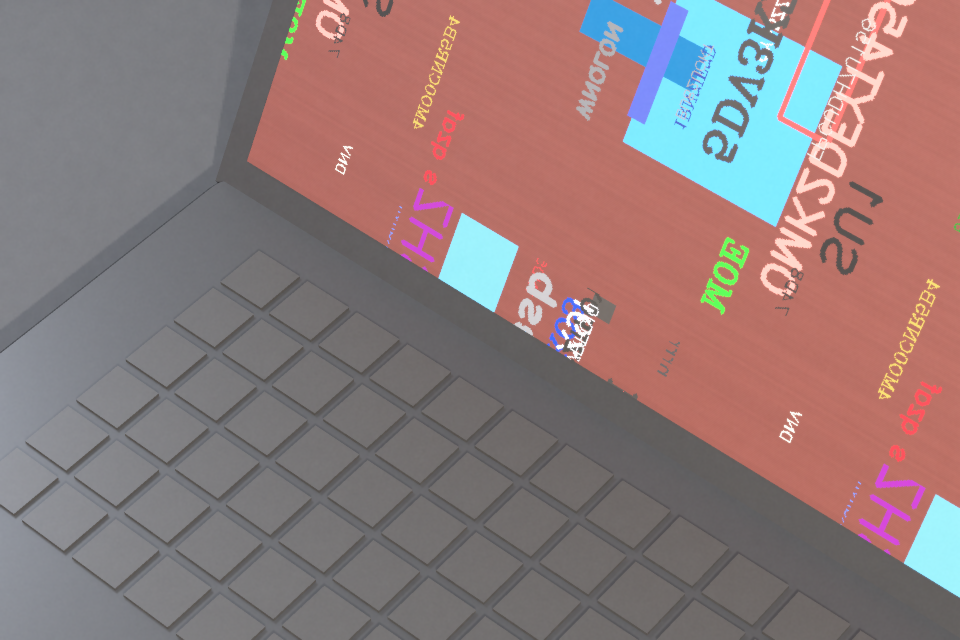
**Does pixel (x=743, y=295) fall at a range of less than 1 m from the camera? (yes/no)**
yes

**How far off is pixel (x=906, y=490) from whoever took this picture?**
approx. 0.637 m

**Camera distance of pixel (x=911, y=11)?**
approx. 0.618 m

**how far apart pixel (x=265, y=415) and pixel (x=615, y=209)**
approx. 0.111 m

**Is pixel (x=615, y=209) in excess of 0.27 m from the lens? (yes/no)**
yes

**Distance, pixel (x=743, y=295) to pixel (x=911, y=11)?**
approx. 0.087 m

